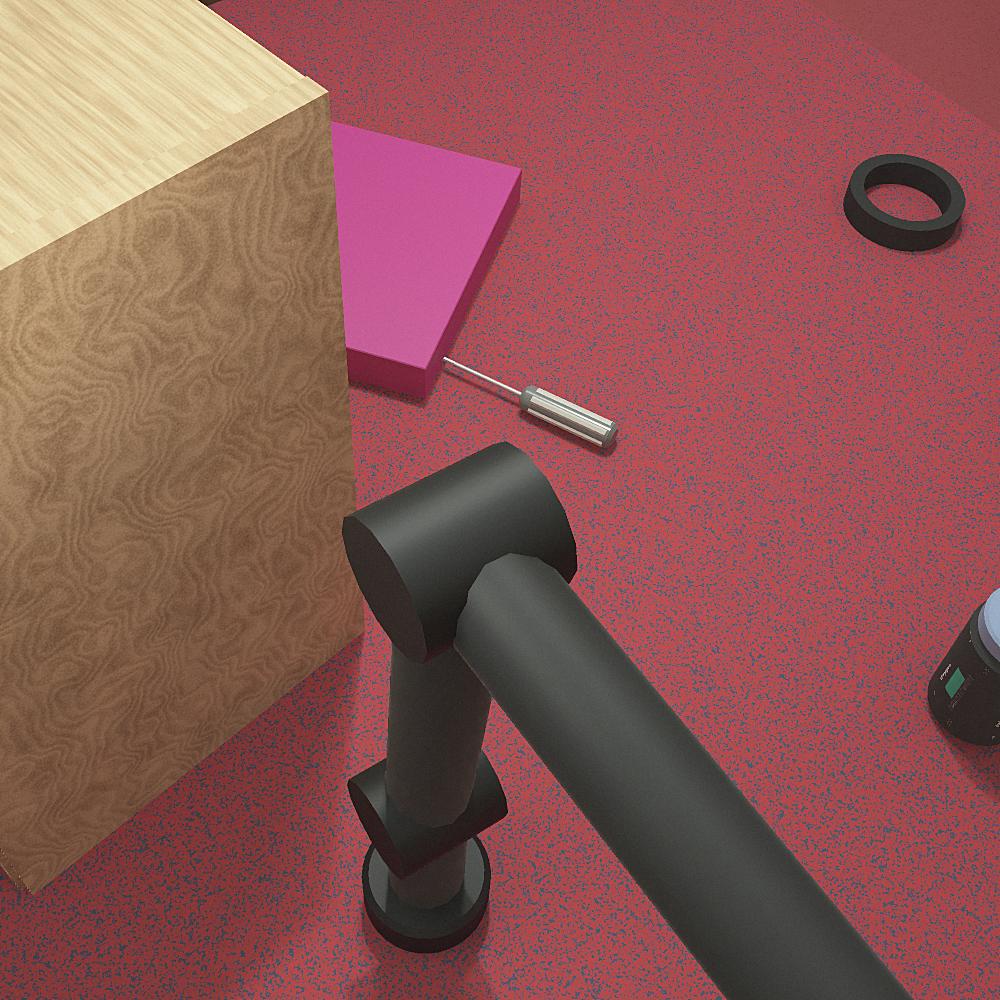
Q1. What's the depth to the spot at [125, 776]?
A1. approximately 30.0 inches

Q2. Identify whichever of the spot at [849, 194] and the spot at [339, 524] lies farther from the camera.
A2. the spot at [849, 194]

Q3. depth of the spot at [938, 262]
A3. approximately 44.3 inches

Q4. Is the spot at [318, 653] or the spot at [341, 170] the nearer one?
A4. the spot at [318, 653]

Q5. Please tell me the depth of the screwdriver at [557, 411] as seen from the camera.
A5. approximately 38.6 inches

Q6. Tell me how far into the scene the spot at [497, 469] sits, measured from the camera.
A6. approximately 17.5 inches

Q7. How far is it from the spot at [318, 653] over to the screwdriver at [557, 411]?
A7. approximately 10.4 inches

